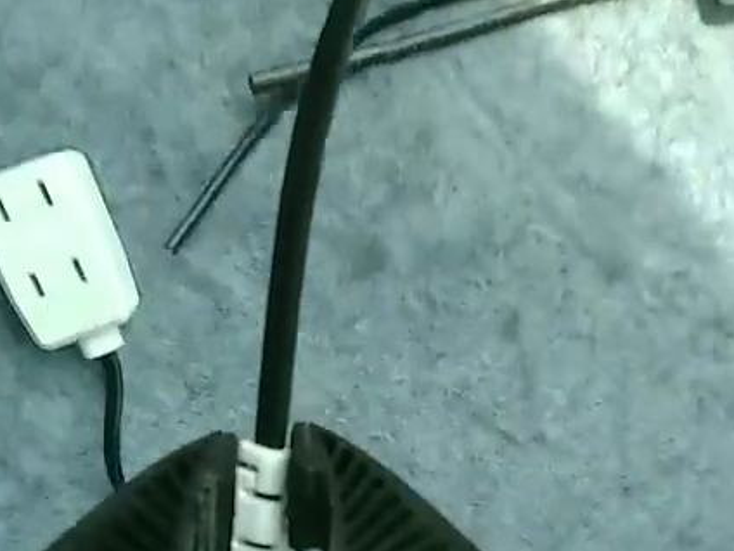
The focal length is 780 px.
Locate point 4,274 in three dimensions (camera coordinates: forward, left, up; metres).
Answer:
(0.196, 0.093, 0.000)

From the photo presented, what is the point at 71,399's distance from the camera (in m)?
0.220

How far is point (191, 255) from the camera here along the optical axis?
0.221 metres

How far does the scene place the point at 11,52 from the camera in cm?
20.6

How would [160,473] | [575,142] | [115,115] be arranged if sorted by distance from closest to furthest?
1. [160,473]
2. [115,115]
3. [575,142]

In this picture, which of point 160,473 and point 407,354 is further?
point 407,354

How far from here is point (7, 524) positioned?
0.729 ft

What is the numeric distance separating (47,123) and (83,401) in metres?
0.079

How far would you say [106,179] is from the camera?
0.702 ft

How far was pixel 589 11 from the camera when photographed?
0.230m

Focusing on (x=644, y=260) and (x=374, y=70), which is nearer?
(x=374, y=70)

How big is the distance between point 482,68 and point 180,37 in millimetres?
85

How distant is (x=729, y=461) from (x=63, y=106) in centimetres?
23.1

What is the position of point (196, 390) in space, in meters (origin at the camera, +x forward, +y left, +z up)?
(0.226, 0.050, -0.034)

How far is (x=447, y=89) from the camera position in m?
0.226

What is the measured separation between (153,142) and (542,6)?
4.56 inches

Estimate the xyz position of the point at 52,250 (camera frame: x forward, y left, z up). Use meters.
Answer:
(0.197, 0.081, 0.007)

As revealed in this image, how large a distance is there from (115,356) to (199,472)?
0.115 metres

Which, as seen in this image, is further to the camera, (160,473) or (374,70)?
(374,70)

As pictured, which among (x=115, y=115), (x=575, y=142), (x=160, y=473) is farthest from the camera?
(x=575, y=142)

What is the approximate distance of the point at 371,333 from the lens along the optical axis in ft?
0.762

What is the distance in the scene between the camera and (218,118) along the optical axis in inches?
8.54

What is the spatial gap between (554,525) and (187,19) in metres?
0.188
